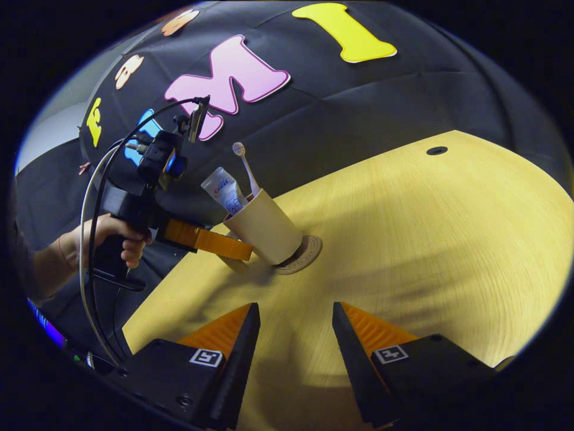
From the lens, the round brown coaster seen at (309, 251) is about 27.0 centimeters away.
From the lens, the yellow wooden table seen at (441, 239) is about 14.7 centimeters away.
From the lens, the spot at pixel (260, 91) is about 42.2 centimeters away.
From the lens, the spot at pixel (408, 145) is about 42.9 centimeters away.
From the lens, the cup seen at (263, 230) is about 25.9 centimeters away.
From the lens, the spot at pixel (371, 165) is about 44.4 centimeters away.
